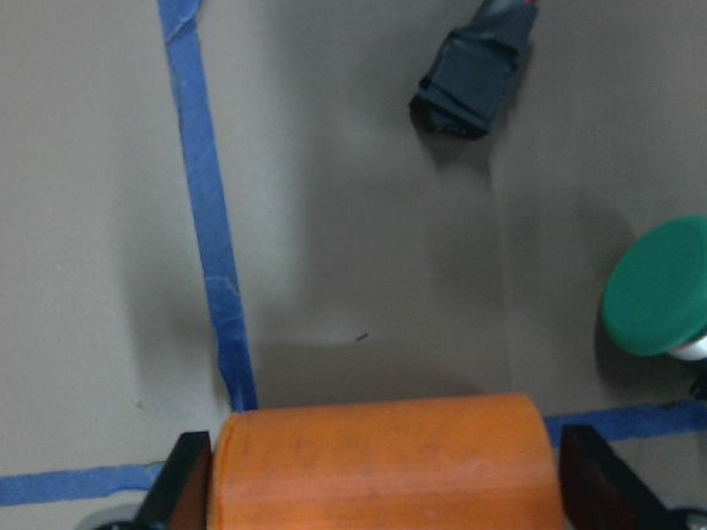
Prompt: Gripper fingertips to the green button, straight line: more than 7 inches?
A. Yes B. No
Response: B

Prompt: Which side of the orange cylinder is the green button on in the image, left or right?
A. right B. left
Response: A

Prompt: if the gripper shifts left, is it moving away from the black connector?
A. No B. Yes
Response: B

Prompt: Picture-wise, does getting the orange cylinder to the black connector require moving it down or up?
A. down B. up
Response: B

